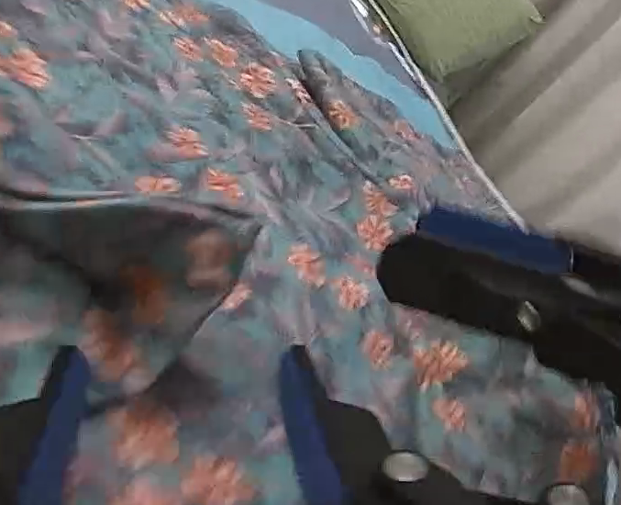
distance camera point 238,134
I need it in cm. Answer in JSON. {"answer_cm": 23.0}
Find the depth of point 151,474. I need it in cm. Answer in JSON. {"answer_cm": 12.5}
How far does point 368,119 lie from the point of view of this shot? I need it in cm. Answer in JSON. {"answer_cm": 30.9}
I want to know how far point 161,84 is from the camera. I need it in cm. Answer in JSON. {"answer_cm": 21.5}
